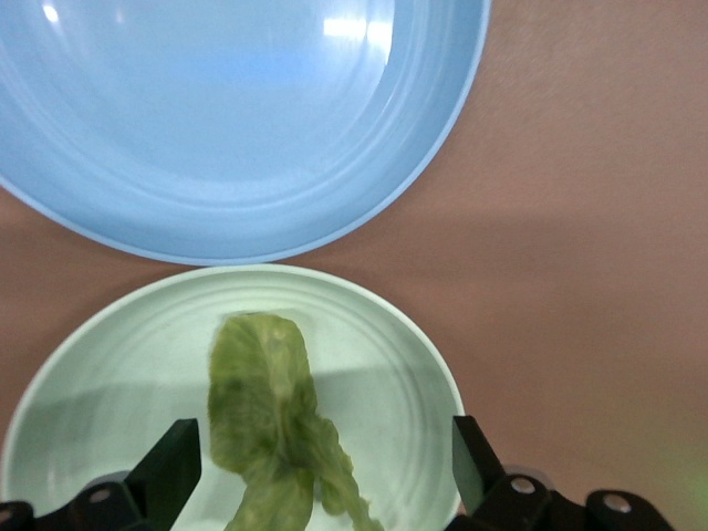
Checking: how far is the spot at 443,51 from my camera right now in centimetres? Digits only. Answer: 16.4
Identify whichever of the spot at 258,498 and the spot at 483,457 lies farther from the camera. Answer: spot at 258,498
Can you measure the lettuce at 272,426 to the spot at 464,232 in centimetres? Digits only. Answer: 12.4
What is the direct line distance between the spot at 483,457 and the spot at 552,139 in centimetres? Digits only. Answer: 15.0
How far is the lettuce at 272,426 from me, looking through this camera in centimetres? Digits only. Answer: 18.4
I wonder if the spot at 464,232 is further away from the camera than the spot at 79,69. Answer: yes
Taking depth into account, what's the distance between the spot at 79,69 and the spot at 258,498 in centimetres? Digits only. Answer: 18.5
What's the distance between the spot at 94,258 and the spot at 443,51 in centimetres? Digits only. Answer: 16.7
